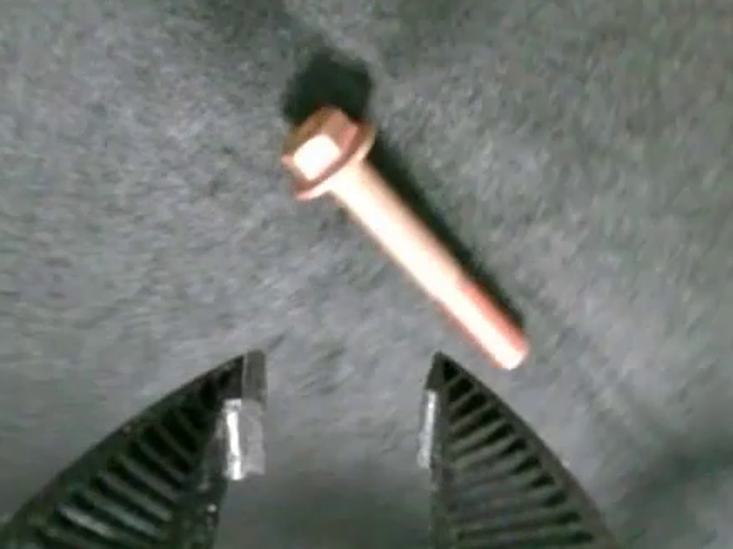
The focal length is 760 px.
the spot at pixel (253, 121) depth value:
156 mm
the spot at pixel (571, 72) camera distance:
152 mm
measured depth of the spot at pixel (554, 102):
155 mm
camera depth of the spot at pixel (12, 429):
191 mm
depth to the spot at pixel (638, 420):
189 mm
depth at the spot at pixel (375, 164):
160 mm
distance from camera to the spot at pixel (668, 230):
168 mm
